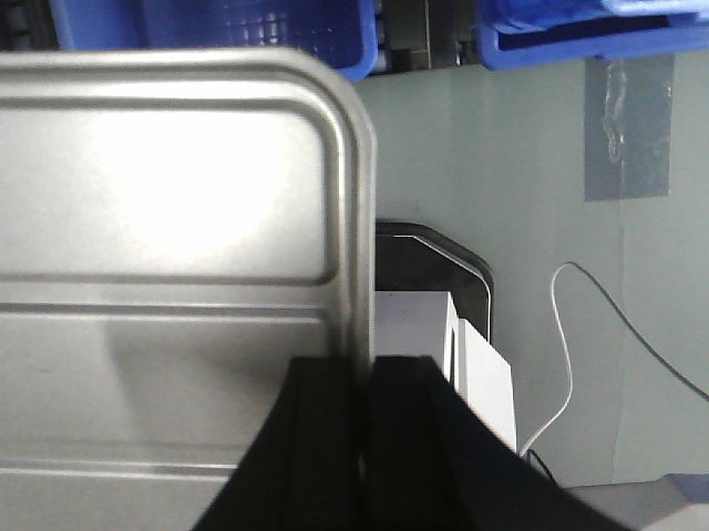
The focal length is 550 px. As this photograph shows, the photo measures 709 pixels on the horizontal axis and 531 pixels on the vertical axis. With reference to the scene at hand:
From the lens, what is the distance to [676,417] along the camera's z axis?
1.125 metres

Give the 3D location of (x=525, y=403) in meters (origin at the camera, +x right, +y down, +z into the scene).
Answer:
(0.441, 0.400, 1.394)

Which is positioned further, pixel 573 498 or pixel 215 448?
pixel 215 448

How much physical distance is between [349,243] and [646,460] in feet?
4.383

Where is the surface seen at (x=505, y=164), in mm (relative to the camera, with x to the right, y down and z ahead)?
(256, -141, 913)

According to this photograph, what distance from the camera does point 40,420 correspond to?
0.477 feet

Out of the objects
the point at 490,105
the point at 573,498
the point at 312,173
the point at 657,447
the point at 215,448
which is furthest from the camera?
the point at 657,447

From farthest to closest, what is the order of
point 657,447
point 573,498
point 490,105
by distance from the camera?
1. point 657,447
2. point 490,105
3. point 573,498

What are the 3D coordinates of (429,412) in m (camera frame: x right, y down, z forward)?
(0.013, 0.028, 0.094)

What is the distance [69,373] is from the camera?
0.138 metres

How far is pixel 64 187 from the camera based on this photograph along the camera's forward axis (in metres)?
0.120

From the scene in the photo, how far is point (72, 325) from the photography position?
0.133 m

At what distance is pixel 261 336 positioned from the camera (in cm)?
12.9

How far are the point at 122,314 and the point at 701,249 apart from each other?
908 mm

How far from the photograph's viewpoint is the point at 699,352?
906 millimetres

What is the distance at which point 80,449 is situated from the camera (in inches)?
5.84

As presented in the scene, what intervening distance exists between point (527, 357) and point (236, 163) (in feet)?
3.437

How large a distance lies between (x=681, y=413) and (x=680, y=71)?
2.249 ft

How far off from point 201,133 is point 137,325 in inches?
1.96

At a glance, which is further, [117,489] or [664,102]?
[664,102]

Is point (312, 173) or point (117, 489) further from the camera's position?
point (117, 489)

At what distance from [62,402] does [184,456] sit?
3.5 cm

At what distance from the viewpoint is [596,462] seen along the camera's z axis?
49.97 inches
